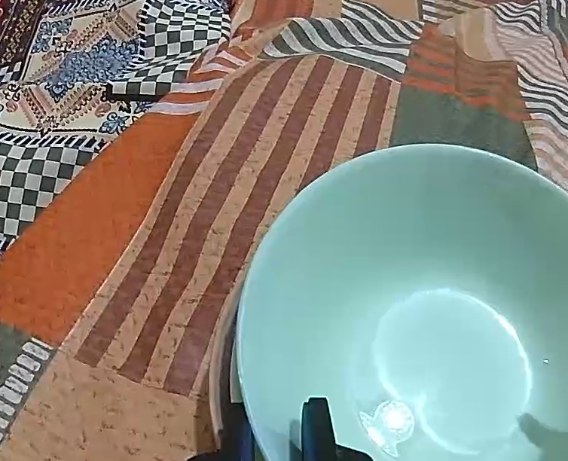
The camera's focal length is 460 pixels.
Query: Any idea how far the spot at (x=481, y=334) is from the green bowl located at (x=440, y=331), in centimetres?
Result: 1.8
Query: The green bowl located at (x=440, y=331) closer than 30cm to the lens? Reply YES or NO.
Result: YES.
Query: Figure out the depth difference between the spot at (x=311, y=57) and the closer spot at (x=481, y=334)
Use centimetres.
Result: 18.3
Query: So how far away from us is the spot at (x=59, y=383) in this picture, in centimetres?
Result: 18.0
